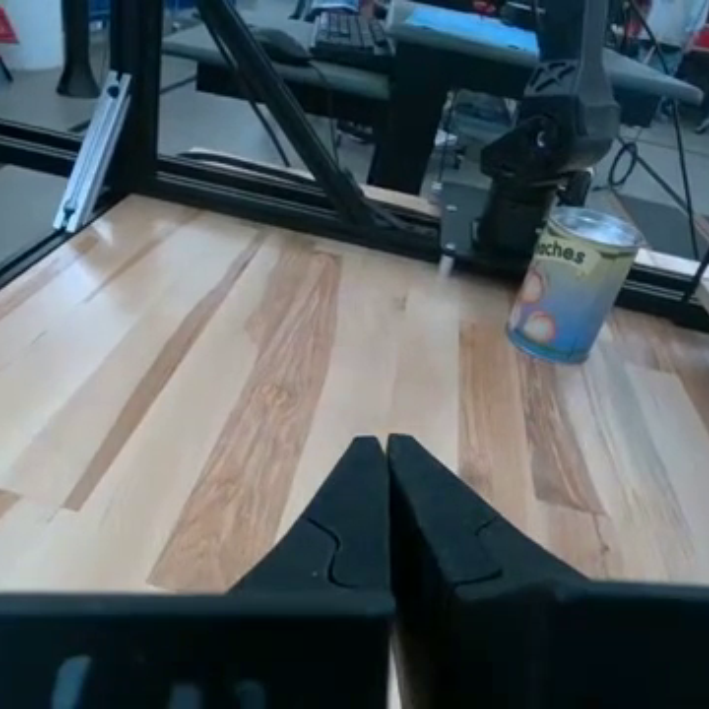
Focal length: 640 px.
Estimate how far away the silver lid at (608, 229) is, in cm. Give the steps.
Actual size ≈ 6.5 cm
Endpoints: (552, 214), (641, 239)
Size in the image = sqrt((641 - 552)^2 + (239 - 214)^2) = 92 px
Distance = focal length * actual size / size in the image = 640 * 6.5 / 92 = 45.2 cm
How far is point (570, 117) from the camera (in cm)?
50.3
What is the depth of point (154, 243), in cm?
54.7
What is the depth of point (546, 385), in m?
0.458
